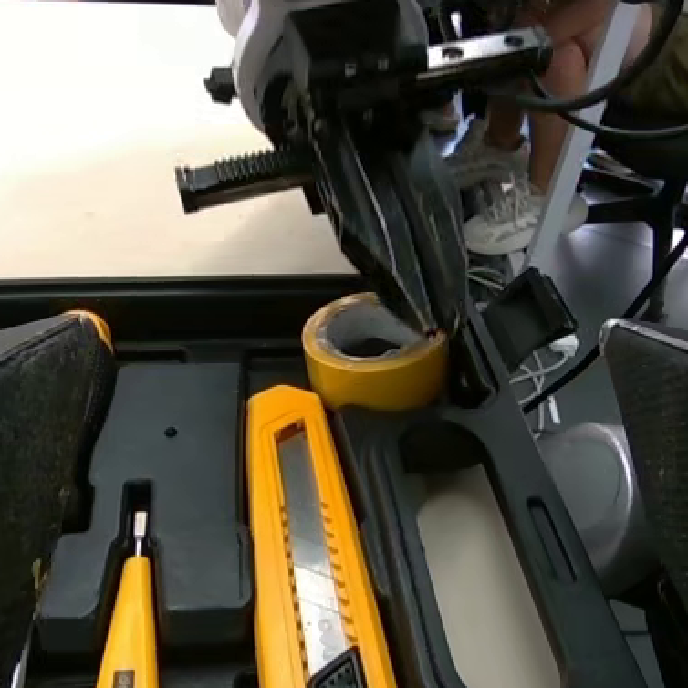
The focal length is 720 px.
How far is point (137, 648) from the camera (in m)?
0.165
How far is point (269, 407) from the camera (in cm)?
21.7
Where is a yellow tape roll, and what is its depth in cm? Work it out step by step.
Position in the image: (367, 360)
Opposite edges: (305, 352), (446, 352)
Apparent size = 446 − 305 = 141 px
True size ≈ 4.2 cm
Depth = focal length × true size / apparent size = 720 × 4.2 / 141 = 21.4 cm
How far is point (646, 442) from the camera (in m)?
0.088
